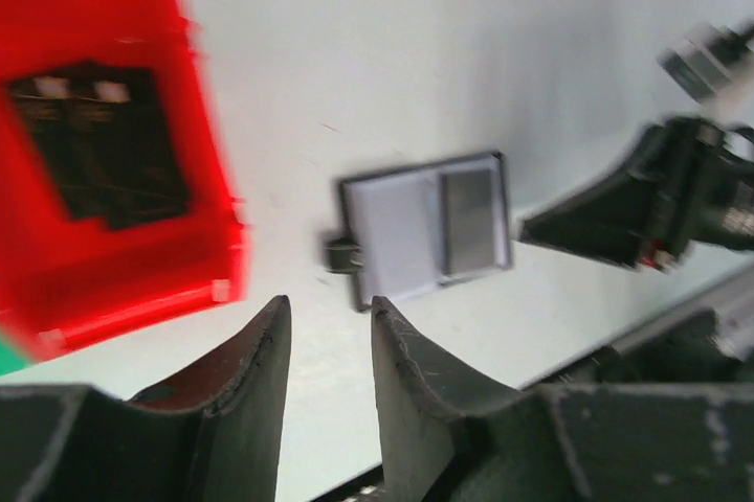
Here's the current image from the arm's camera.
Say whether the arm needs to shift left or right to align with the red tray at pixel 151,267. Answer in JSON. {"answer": "left"}
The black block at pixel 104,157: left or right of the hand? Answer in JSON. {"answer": "left"}
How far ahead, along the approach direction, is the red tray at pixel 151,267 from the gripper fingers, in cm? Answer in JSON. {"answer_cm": 9.0}
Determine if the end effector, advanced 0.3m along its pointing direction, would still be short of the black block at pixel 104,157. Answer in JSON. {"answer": false}
